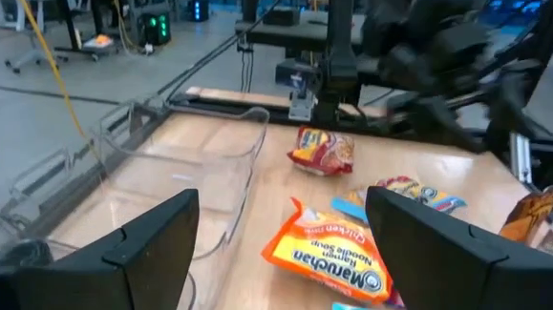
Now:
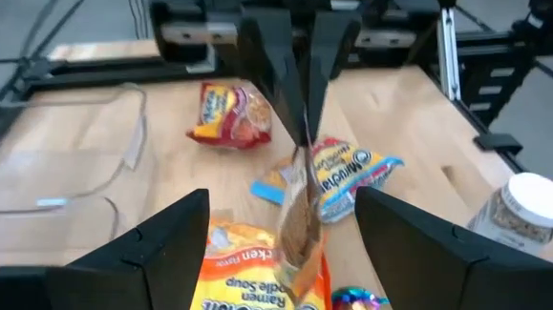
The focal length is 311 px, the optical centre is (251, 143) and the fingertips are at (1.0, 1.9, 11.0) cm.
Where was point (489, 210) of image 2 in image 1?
[538, 243]
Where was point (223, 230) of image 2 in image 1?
[313, 210]
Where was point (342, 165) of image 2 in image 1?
[410, 196]
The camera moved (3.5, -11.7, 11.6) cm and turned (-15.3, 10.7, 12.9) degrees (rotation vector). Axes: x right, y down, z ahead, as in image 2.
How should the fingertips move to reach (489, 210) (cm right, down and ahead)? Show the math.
Same point in image 1: (538, 243)
Lens distortion: small
With the camera's turn undone = (538, 243) rotated by (15.3, -10.7, -12.9) degrees = (445, 100)
Shift in y = 100 - 210 = -110 px
Pixels from centre = 100 - 143 = -43 px
Depth = (focal length * move down - pixels from centre * move ahead) / shift = (311 * (-11.7) - (-43) * 11.6) / (-110) = (-3638.7 - (-498.8)) / (-110) = -3139.9 / (-110) = 28.5 cm
Right of the camera ~ 22.1 cm
Down from the camera ~ 6.3 cm
From the fingertips = (right, down, depth) - fingertips = (22.1, 6.3, 28.5) - (1.0, 1.9, 11.0) = (21.1, 4.4, 17.5) cm
Between the fingers? no
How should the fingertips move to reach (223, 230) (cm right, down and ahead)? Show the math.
Same point in image 1: (313, 210)
Lens distortion: small
With the camera's turn undone = (313, 210) rotated by (15.3, -10.7, -12.9) degrees = (257, 117)
Shift in y = 117 - 230 = -113 px
Pixels from centre = 117 - 143 = -26 px
Depth = (focal length * move down - pixels from centre * move ahead) / shift = (311 * (-11.7) - (-26) * 11.6) / (-113) = (-3638.7 - (-301.6)) / (-113) = -3337.1 / (-113) = 29.5 cm
Right of the camera = (x - centre x) * depth / focal length = (223 - 251) * 29.5 / 311 = -2.7 cm
Down from the camera = (y - centre y) * depth / focal length = (230 - 143) * 29.5 / 311 = 8.3 cm
From the fingertips = (right, down, depth) - fingertips = (-2.7, 8.3, 29.5) - (1.0, 1.9, 11.0) = (-3.7, 6.4, 18.5) cm
Between the fingers? no
